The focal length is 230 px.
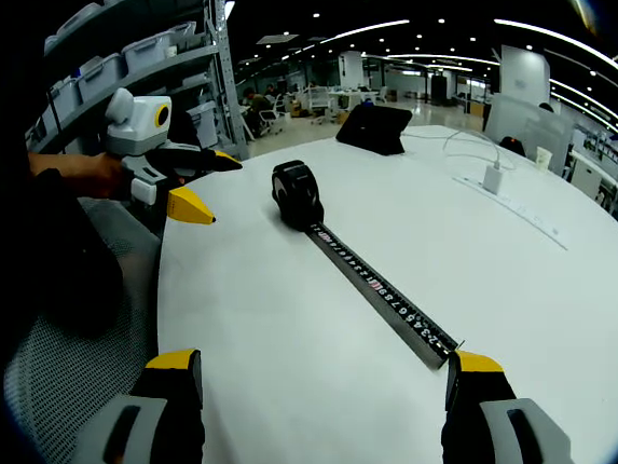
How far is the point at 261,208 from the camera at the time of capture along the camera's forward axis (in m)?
0.389

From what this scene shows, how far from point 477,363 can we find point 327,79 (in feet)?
21.423

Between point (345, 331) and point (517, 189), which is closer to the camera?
point (345, 331)

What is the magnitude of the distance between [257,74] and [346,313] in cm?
653.0

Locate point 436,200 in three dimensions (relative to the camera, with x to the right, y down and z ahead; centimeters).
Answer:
(21.6, -5.7, 34.6)

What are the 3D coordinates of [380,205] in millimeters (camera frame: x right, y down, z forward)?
(112, -42, 347)

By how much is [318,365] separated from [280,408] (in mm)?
49

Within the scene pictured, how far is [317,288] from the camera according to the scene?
0.234 metres

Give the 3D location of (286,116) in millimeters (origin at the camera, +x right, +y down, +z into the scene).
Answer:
(-584, -2807, 5018)

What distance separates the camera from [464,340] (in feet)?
0.508

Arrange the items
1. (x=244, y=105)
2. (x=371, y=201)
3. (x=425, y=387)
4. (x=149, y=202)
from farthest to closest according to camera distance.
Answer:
(x=244, y=105) > (x=371, y=201) > (x=149, y=202) > (x=425, y=387)

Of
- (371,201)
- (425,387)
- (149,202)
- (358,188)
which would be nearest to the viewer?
(425,387)

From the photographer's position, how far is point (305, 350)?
0.588ft

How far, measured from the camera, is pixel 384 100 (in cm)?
442.0

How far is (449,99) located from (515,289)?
6180mm

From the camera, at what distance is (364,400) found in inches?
5.33

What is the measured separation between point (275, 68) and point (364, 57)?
7.621 feet

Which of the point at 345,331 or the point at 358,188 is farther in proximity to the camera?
the point at 358,188

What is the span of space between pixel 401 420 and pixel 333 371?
0.070 metres

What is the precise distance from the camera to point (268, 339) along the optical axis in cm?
19.2

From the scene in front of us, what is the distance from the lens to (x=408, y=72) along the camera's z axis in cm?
454.0

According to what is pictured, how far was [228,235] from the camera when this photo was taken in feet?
1.111

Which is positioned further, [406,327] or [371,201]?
[371,201]
